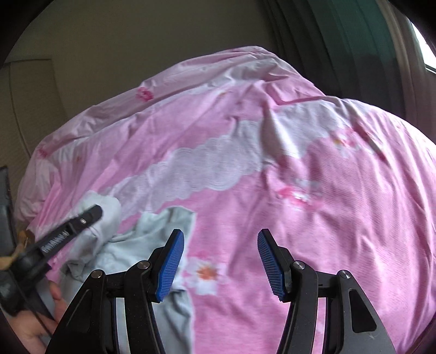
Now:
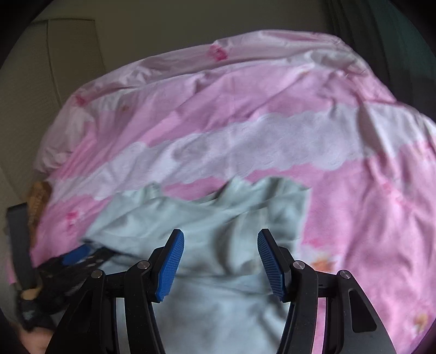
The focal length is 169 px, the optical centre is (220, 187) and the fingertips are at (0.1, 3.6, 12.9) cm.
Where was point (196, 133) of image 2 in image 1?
[129, 177]
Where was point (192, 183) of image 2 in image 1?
[126, 219]
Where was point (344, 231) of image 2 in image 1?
[229, 243]
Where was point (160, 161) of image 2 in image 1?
[106, 204]
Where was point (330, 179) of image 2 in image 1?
[220, 199]
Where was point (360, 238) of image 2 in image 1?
[244, 247]
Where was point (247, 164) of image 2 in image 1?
[159, 199]
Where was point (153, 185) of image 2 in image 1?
[103, 225]
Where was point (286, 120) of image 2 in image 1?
[192, 152]
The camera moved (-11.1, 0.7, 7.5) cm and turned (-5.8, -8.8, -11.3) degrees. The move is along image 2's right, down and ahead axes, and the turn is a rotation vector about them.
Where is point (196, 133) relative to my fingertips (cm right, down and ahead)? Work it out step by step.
Same point in image 1: (129, 177)
Lens distortion: too large to triangulate
Estimated depth ≈ 33.8 cm
Right of the camera ≈ -5.1 cm
Down from the camera ≈ -11.4 cm
Offset = (right, down, depth) - fingertips = (-5.1, -11.4, 33.8) - (0.1, 3.6, 12.9) = (-5.2, -15.0, 20.9) cm
If I closed now, would that point be between the fingertips? no
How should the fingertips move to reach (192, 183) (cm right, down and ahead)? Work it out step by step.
Same point in image 1: (126, 219)
Lens distortion: too large to triangulate
Estimated depth ≈ 26.9 cm
Right of the camera = (x - centre x) × depth / focal length = (192 - 220) × 26.9 / 169 = -4.5 cm
Down from the camera = (y - centre y) × depth / focal length = (183 - 187) × 26.9 / 169 = -0.6 cm
Offset = (right, down, depth) - fingertips = (-4.5, -0.6, 26.9) - (0.1, 3.6, 12.9) = (-4.6, -4.2, 14.0) cm
If I closed now, would that point be between the fingertips? no
